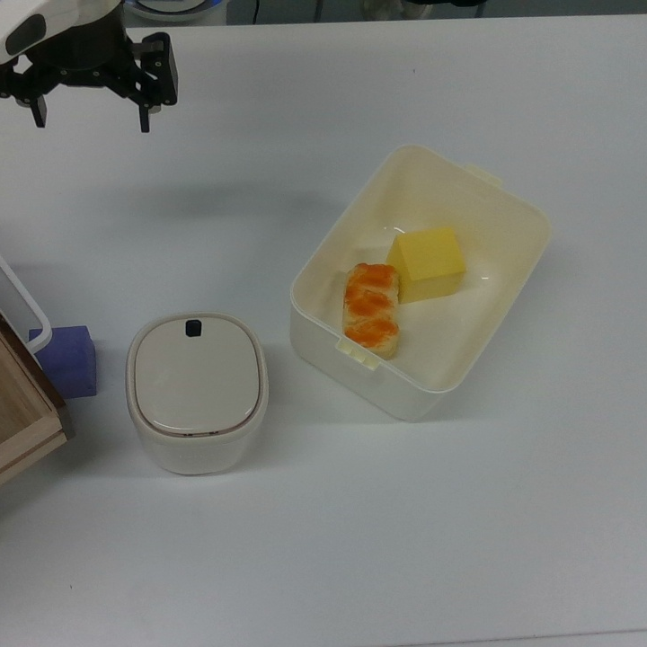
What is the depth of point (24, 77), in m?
0.669
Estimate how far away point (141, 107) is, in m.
0.678
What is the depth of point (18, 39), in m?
0.522
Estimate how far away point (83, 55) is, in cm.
58.2
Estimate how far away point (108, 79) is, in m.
0.636
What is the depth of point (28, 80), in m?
0.670
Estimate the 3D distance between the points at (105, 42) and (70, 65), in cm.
3.1
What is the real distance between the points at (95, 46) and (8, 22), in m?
0.084
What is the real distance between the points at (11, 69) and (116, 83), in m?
0.097
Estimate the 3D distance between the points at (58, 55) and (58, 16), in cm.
5.8
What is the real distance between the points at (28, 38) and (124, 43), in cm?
10.4
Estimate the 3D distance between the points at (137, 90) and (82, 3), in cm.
13.6
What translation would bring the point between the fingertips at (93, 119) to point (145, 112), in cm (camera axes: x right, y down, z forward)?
4.9, 0.0, -2.3
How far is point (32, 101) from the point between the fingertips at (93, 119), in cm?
5.9
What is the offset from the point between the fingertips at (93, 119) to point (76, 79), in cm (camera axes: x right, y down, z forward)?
-0.1, -1.4, -6.9
